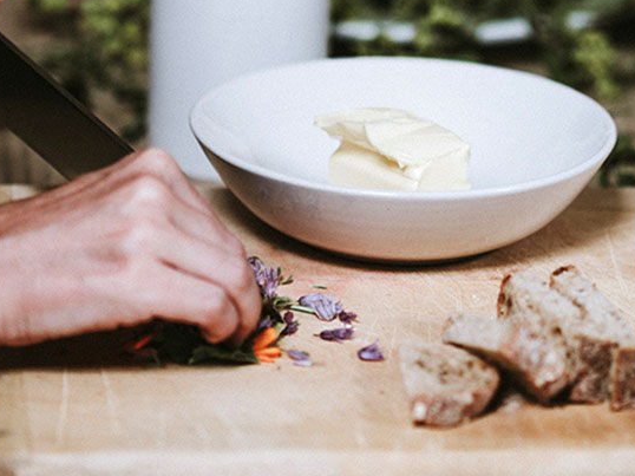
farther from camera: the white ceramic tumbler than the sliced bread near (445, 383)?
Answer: Yes.
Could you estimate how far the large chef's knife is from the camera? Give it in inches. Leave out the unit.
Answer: 34.0
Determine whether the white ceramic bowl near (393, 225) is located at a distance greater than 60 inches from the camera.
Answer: No.
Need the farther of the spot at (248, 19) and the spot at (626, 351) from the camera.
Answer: spot at (248, 19)
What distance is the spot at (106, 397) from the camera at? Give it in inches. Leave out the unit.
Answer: 30.9
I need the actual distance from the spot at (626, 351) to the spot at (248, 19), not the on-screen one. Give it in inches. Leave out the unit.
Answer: 9.5
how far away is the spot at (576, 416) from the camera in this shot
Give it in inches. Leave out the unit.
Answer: 30.8
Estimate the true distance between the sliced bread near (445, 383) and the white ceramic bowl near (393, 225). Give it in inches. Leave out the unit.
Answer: 3.1
